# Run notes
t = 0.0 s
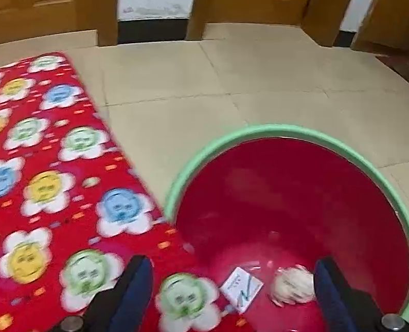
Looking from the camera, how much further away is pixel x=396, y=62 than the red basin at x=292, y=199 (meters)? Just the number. 1.574
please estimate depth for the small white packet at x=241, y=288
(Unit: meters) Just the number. 0.433
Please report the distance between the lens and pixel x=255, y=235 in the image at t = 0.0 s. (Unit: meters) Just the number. 0.437
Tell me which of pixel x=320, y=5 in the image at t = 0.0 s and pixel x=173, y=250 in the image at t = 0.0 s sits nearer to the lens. pixel x=173, y=250 in the image at t = 0.0 s
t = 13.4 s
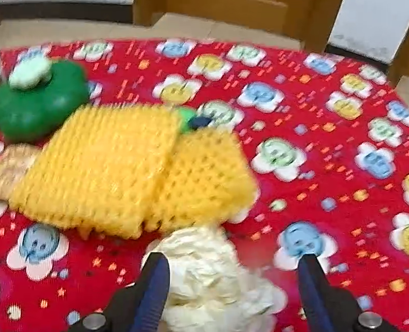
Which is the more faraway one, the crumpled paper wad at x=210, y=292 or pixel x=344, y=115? pixel x=344, y=115
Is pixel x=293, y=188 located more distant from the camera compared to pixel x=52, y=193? Yep
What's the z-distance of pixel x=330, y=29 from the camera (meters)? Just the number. 1.304
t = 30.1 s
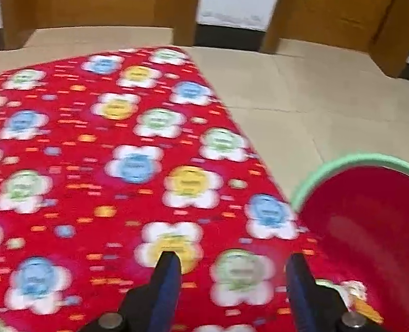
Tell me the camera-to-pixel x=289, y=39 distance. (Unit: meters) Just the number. 1.744
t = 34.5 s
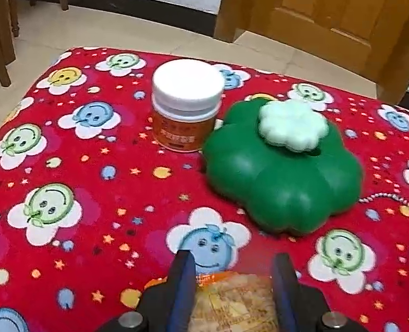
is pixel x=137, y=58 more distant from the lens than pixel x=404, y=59 Nope
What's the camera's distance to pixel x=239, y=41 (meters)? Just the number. 1.519
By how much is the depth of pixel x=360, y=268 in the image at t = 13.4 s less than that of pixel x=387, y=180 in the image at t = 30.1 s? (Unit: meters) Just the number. 0.154
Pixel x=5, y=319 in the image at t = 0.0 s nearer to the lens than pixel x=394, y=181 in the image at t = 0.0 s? Yep
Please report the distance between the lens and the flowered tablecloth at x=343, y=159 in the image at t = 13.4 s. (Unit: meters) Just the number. 0.231
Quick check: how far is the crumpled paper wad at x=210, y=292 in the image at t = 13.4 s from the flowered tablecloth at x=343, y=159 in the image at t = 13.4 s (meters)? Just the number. 0.163
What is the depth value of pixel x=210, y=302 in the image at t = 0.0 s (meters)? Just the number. 0.169
